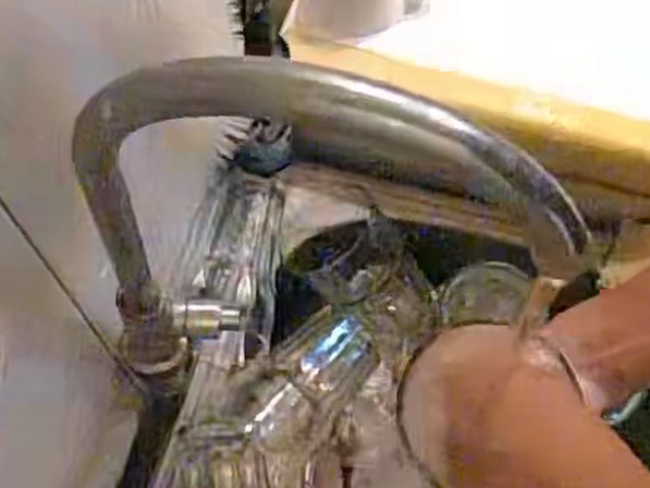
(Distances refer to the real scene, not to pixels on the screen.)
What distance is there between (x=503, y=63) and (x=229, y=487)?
1.355 ft

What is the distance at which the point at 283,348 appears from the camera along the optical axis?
65.1 cm

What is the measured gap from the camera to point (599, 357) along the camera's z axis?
1.605ft

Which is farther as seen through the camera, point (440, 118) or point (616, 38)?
point (616, 38)

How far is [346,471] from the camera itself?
685mm

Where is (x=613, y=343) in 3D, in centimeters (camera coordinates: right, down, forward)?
(16.8, 5.8, 48.8)

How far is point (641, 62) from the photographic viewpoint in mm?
699

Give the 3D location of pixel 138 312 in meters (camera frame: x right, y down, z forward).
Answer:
(-0.106, 0.039, 0.468)

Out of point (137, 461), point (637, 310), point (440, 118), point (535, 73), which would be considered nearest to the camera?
point (440, 118)

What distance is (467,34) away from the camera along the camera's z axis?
705 millimetres

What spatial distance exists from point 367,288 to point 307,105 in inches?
17.01

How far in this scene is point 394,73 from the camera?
685 mm

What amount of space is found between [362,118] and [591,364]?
311mm

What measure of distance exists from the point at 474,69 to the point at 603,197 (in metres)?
0.152

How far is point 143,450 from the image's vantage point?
0.631 metres

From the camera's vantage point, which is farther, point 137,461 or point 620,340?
point 137,461

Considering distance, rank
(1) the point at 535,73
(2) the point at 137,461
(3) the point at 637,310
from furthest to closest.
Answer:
(1) the point at 535,73 > (2) the point at 137,461 > (3) the point at 637,310

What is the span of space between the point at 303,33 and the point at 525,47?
190 mm

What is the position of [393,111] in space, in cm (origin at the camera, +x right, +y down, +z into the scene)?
(2.0, -3.8, 23.8)

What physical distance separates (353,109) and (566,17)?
21.37 inches

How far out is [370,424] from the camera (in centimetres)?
69.3

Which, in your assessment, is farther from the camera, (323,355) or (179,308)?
(323,355)

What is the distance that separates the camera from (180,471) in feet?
2.088
